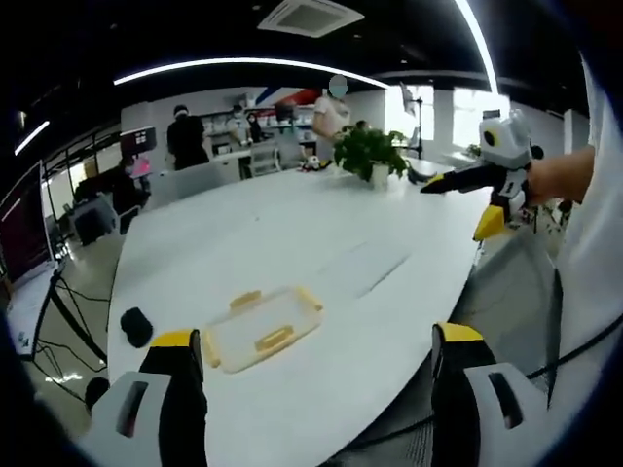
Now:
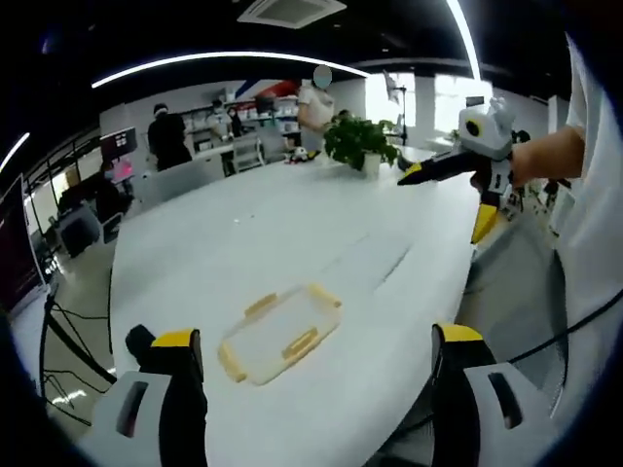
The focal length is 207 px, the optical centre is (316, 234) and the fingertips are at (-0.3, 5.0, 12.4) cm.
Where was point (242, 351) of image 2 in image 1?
[223, 340]
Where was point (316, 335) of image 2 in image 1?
[292, 333]
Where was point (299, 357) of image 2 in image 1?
[274, 351]
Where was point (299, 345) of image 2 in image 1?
[272, 340]
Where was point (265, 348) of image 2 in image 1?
[242, 340]
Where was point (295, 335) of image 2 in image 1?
[273, 331]
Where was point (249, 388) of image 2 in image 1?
[221, 375]
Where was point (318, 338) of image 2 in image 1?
[295, 336]
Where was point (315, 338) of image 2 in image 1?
[291, 335]
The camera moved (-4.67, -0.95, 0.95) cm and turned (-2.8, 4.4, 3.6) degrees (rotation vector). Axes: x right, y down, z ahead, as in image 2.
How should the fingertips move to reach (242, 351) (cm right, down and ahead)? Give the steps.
Match in image 1: (223, 340)
Lens distortion: too large to triangulate
Depth ≈ 25.9 cm
Right of the camera ≈ -11.0 cm
Down from the camera ≈ 17.4 cm
Offset = (right, down, depth) - fingertips = (-11.0, 17.4, 25.9) - (-0.3, 5.0, 12.4) = (-10.7, 12.4, 13.5) cm
Would the fingertips close on that exact spot? no
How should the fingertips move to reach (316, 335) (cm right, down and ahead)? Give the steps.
Match in image 1: (292, 333)
Lens distortion: small
Without the rotation = (292, 333) rotated by (2.8, -4.4, -3.6) degrees = (282, 324)
Disparity in x = 282 - 316 = -34 px
Pixels from centre = 282 - 316 = -34 px
Depth = (focal length · move right - pixels from centre · move ahead) / disparity = (207 · (-4.67) - (-34) · 0.95) / (-34) = (-966.69 - (-32.3)) / (-34) = -934.39 / (-34) = 27.5 cm
Right of the camera ≈ 0.1 cm
Down from the camera ≈ 14.6 cm
Offset = (right, down, depth) - fingertips = (0.1, 14.6, 27.5) - (-0.3, 5.0, 12.4) = (0.4, 9.6, 15.1) cm
Would the fingertips close on that exact spot? no
